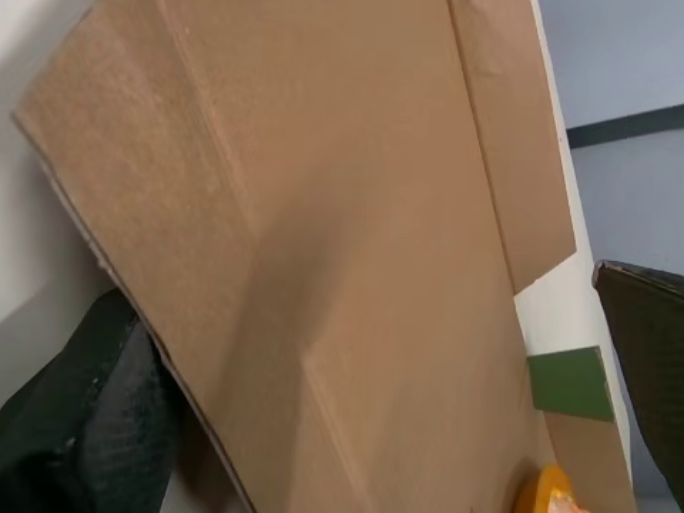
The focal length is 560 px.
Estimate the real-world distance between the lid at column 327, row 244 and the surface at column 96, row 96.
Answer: 7.0 cm
